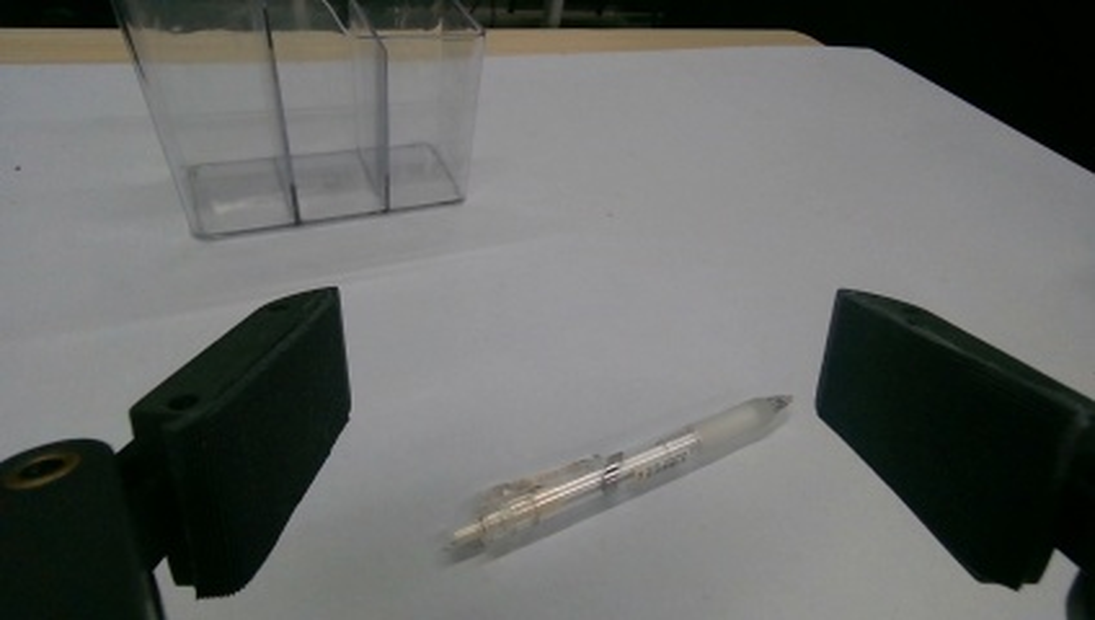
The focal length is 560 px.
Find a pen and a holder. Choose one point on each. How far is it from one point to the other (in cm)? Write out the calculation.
Pen: at (621, 474), depth ≈ 20.1 cm
Holder: at (303, 109), depth ≈ 22.7 cm
Difference across the image ≈ 18.9 cm
Depth difference = 22.7 - 20.1 = 2.6 cm
Total distance = √(difference across the image² + depth difference²) = √(18.9² + 2.6²) = 19.1 cm
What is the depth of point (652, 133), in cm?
37.2
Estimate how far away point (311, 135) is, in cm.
23.5
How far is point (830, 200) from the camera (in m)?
0.349
